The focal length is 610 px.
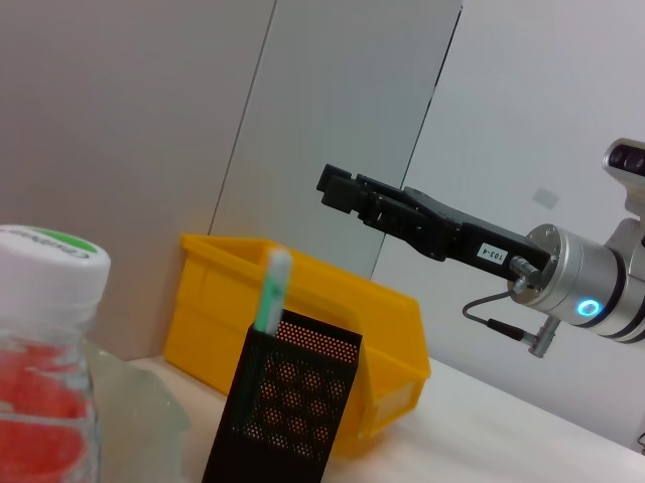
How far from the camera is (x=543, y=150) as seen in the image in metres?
0.832

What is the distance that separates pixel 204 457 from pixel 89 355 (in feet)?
0.350

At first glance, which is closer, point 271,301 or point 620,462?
point 271,301

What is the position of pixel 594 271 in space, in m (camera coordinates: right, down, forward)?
(0.183, 0.018, 0.408)

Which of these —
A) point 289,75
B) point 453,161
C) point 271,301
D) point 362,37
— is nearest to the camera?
point 271,301

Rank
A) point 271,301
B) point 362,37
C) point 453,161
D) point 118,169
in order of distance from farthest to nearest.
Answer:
point 453,161
point 362,37
point 118,169
point 271,301

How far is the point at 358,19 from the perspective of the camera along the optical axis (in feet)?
2.181

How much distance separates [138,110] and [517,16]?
597 millimetres

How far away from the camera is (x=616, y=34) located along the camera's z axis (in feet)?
2.603

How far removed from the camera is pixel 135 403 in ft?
1.252

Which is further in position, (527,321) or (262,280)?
(527,321)

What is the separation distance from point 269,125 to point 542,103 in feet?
1.398

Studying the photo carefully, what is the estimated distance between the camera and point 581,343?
817 millimetres

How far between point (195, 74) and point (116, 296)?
0.192m

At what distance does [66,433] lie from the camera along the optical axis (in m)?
0.160

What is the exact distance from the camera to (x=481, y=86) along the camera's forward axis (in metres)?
0.865

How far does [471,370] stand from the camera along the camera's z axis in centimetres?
87.8

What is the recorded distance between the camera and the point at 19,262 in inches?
5.82

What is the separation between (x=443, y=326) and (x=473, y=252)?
0.493 meters

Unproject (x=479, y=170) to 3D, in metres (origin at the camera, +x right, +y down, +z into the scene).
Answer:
(0.230, -0.104, 0.868)

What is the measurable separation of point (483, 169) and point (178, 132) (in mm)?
502

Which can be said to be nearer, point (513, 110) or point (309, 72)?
point (309, 72)

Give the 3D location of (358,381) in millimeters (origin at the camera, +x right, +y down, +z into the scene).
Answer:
(32, 103, 457)
